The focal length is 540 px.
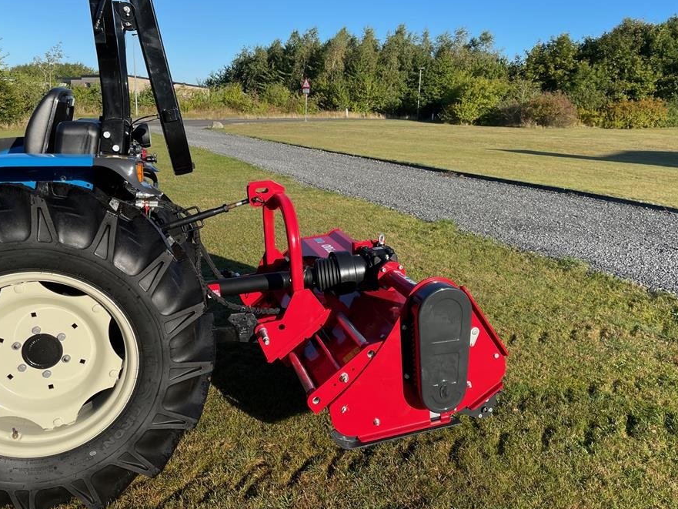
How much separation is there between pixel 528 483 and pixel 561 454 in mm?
303

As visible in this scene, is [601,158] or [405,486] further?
[601,158]

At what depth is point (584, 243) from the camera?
6.37 metres

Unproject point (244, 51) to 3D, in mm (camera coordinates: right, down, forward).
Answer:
(-11852, -25326, 66550)

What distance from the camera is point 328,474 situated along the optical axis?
2.35 m

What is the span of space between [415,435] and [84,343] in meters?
1.44

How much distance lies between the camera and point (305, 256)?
3219 millimetres

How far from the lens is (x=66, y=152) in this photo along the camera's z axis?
105 inches

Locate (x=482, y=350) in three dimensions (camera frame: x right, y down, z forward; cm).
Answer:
(62, 42, 237)

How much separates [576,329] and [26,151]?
12.3 feet

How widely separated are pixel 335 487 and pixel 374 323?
2.81ft

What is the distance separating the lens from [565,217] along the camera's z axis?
7796 millimetres

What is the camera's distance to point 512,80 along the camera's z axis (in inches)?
2108

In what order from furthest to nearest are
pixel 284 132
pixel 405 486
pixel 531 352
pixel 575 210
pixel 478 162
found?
1. pixel 284 132
2. pixel 478 162
3. pixel 575 210
4. pixel 531 352
5. pixel 405 486

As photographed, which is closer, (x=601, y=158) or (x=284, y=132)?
(x=601, y=158)

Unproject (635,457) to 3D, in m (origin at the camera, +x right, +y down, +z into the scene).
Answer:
(1.35, 0.92, 2.52)

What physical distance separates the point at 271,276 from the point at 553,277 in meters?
3.38

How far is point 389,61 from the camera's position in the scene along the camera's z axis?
6615 centimetres

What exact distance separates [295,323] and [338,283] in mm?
318

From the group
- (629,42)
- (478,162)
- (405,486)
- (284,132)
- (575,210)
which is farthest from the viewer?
(629,42)

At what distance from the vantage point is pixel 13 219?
178cm

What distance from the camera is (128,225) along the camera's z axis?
6.25ft

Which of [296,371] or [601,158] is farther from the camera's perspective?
[601,158]
